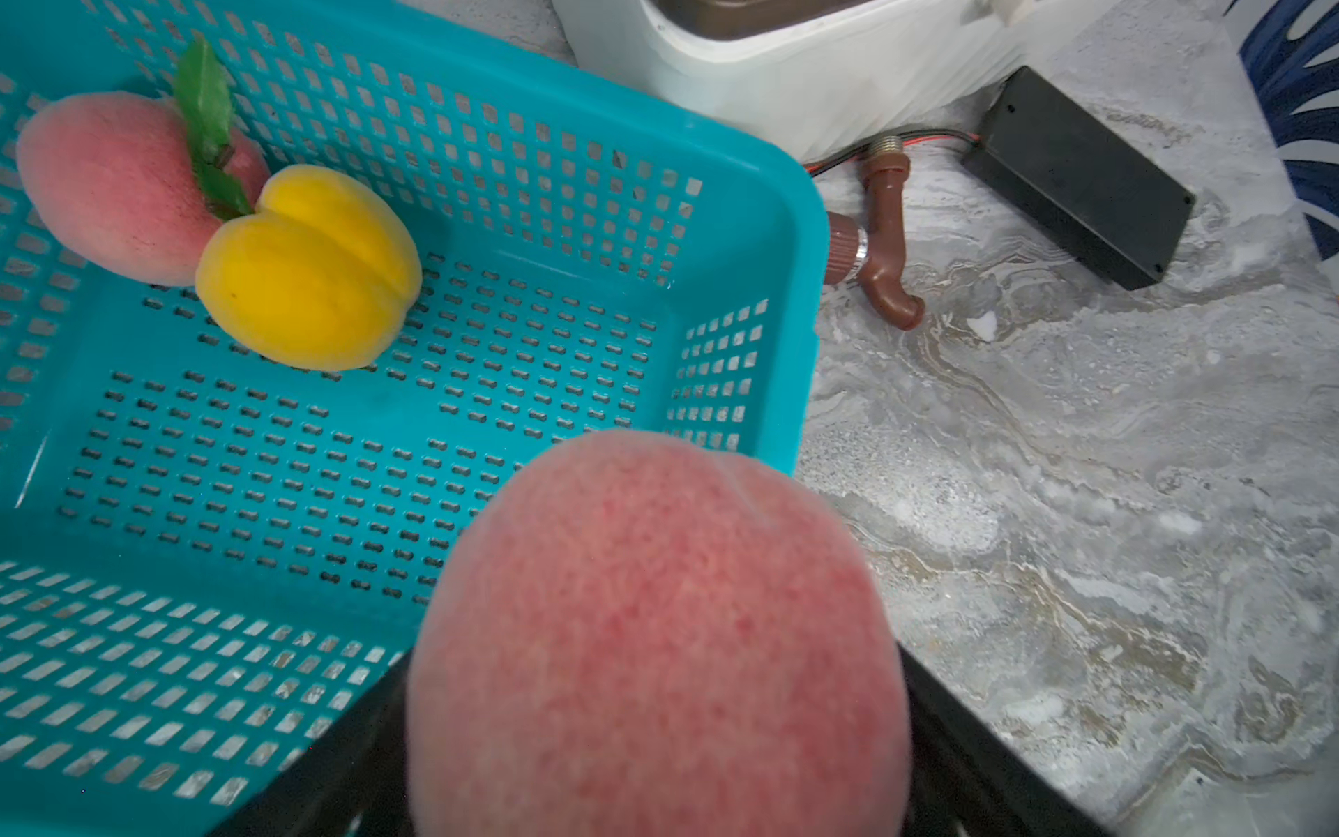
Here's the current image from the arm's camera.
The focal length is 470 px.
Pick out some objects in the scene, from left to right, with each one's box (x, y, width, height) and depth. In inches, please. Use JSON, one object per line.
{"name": "teal plastic basket", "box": [0, 0, 827, 835], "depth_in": 8.9}
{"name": "yellow peach", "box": [195, 165, 227, 206], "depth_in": 7.2}
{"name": "white plastic container", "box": [554, 0, 560, 161], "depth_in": 7.5}
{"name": "brown plastic faucet", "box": [824, 135, 101, 196], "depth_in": 10.6}
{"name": "black plastic box", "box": [962, 67, 233, 223], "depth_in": 11.5}

